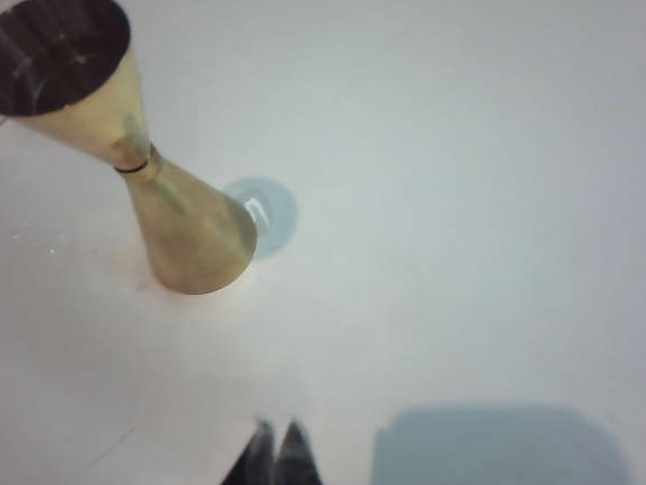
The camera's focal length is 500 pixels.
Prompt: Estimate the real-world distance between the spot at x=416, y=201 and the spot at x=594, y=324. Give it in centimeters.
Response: 9.2 centimeters

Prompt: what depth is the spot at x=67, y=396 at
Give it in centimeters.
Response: That's 22.0 centimeters.

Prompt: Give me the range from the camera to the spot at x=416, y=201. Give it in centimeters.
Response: The depth is 24.2 centimeters.

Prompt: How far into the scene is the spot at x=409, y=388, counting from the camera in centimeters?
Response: I'd estimate 20.7 centimeters.

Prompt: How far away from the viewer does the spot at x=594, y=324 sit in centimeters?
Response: It's roughly 21.0 centimeters from the lens.

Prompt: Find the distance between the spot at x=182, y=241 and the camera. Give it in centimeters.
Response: Approximately 20.5 centimeters.

